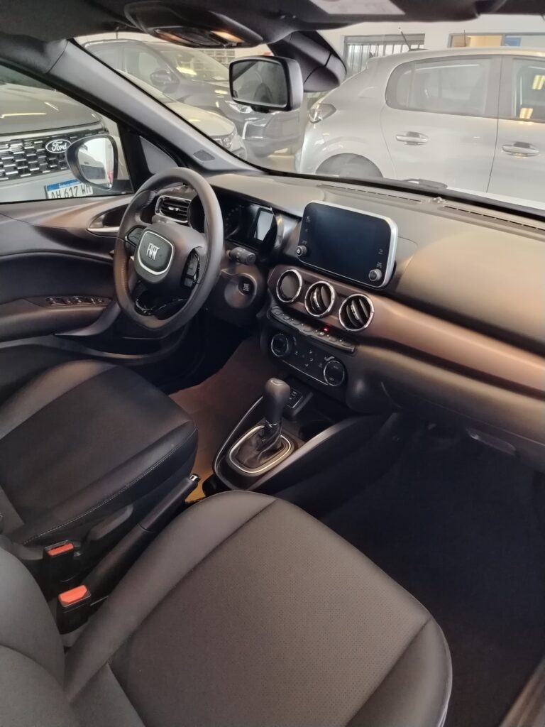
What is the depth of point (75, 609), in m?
0.738
